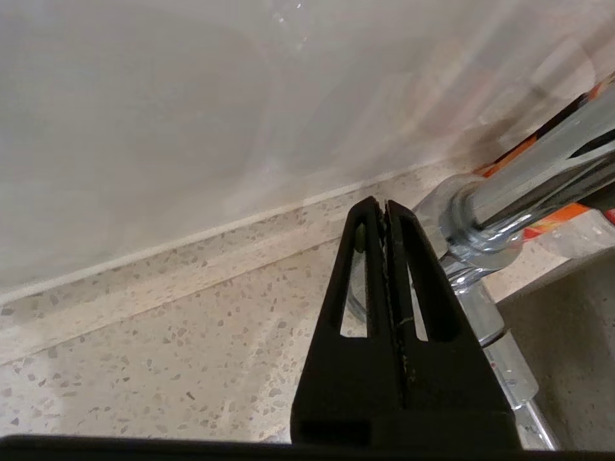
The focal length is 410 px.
Prompt: Find the depth of the chrome faucet at pixel [572, 180]. Use cm.
Response: Roughly 12.4 centimetres.

Prompt: Which sits in front relative to the camera, pixel [73, 219] or pixel [376, 160]?
Response: Pixel [73, 219].

Prompt: Give the 3D distance separating the chrome faucet at pixel [572, 180] and pixel [425, 194]. Use cm.
Response: Roughly 13.5 centimetres.

Prompt: Please estimate how far pixel [38, 378] lies from pixel [73, 219]. Use cm.
Response: Roughly 10.7 centimetres.

Prompt: Where along the depth axis is pixel [38, 378], counting from the camera? Use cm.
Response: Roughly 21.0 centimetres.

Prompt: Is it more than 37 centimetres from the camera to pixel [425, 194]? Return a boolean.
Response: False

